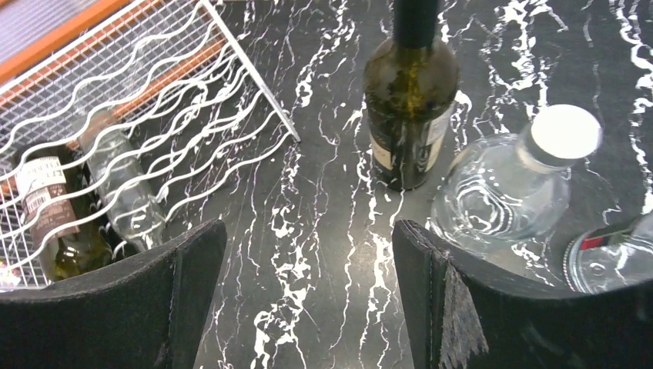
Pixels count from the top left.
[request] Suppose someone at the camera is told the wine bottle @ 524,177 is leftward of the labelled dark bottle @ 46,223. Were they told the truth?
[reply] No
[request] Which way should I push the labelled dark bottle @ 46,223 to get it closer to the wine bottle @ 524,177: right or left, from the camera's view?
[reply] Right
